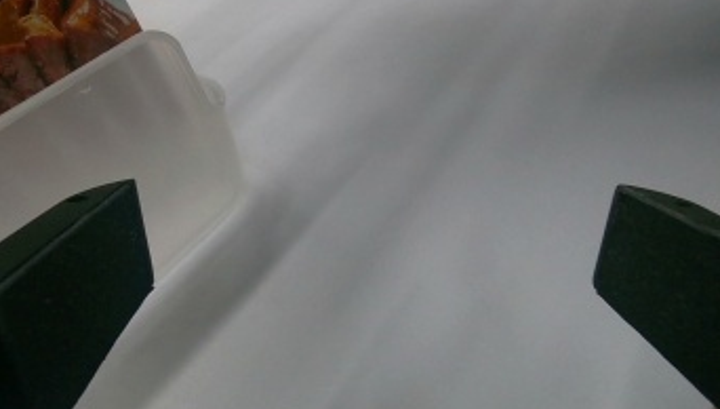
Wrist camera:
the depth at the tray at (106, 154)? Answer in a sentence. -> The tray at (106, 154) sits 14 centimetres from the camera.
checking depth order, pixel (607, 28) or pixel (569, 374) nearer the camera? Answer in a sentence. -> Between pixel (607, 28) and pixel (569, 374), the one closer to the camera is pixel (569, 374).
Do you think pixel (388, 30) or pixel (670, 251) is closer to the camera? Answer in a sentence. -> Comparing pixel (388, 30) with pixel (670, 251), the nearer to the camera is pixel (670, 251).
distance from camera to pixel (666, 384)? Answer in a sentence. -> The distance between the camera and pixel (666, 384) comes out to 13 centimetres.
